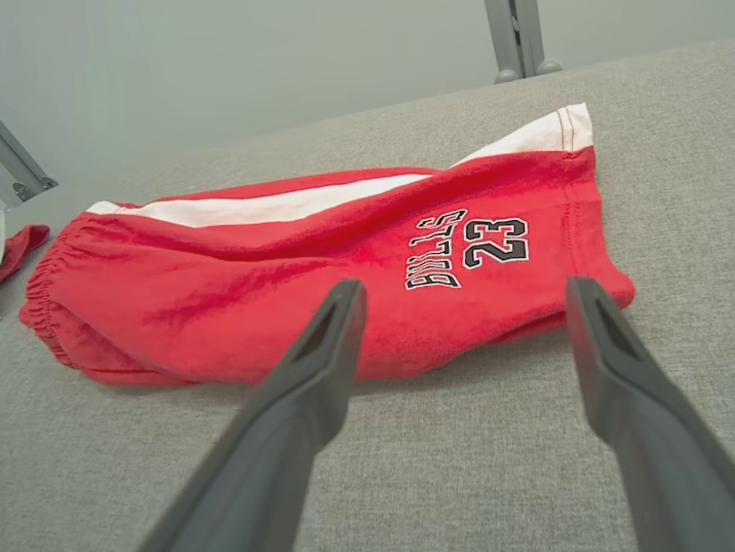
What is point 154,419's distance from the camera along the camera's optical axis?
0.28 m

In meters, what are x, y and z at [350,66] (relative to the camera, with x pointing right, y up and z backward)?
(-0.027, 0.349, -0.837)

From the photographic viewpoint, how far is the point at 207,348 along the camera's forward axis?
247 millimetres

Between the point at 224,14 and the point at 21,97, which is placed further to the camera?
the point at 21,97

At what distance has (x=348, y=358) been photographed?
0.10 meters

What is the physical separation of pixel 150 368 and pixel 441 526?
17.1 cm

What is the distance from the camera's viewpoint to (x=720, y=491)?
5.8 cm

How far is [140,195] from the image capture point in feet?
1.64

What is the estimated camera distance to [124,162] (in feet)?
3.59

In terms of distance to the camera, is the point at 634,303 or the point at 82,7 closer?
the point at 634,303

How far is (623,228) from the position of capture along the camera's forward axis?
0.797 feet

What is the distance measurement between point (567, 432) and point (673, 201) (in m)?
0.14

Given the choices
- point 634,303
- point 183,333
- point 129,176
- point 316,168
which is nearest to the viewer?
point 634,303

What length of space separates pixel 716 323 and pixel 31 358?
399mm

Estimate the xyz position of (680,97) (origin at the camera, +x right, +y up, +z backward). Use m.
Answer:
(0.215, 0.123, -0.314)

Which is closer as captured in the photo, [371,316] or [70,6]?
[371,316]

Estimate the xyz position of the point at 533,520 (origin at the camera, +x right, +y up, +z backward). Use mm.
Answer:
(59, -87, -176)

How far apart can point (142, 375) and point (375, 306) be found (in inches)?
5.32

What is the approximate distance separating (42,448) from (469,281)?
24.7 centimetres

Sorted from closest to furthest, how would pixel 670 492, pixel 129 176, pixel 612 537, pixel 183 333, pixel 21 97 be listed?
pixel 670 492, pixel 612 537, pixel 183 333, pixel 129 176, pixel 21 97

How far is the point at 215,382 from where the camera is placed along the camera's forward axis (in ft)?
0.91

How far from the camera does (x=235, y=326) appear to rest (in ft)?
0.82

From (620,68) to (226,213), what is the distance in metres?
0.33
